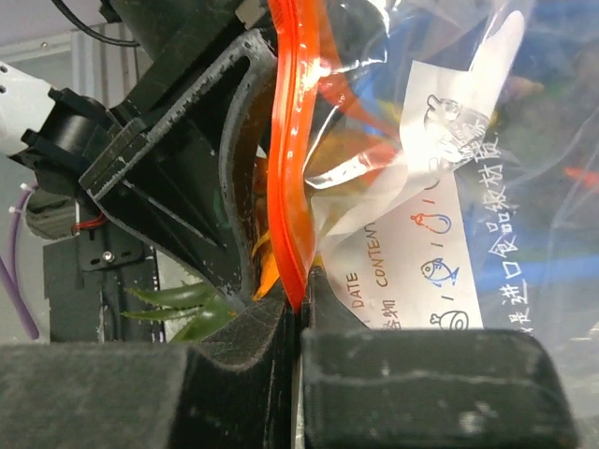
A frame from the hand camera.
**Determine the distance from point <164, 285> to point <15, 371>. Report lengths in cm. Return JSON.**
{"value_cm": 45.1}

**Is it more than 20 cm from the camera to point <121, 318>? Return JSON.**
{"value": true}

**Looking at this photo, what's the depth of point <164, 285> (cm)? Return JSON.**
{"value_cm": 46.4}

**Which one is more in the foreground, point <15, 371> or point <251, 154>? Return JSON.**
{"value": "point <15, 371>"}

**Quick one: depth of point <161, 81> (cm)? Return JSON.**
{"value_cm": 14.5}

